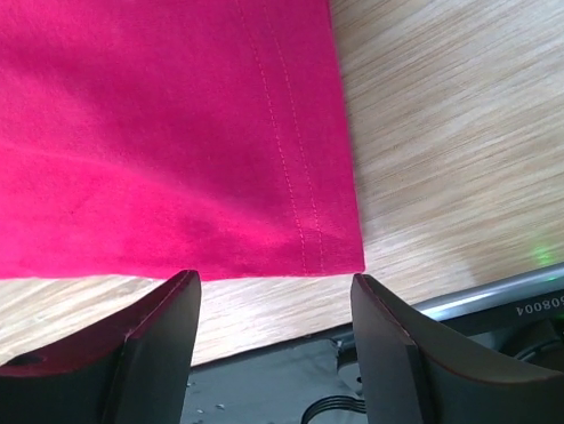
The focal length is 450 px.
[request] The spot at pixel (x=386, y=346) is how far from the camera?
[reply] Roughly 0.099 m.
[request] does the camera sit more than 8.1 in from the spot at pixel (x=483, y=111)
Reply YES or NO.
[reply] NO.
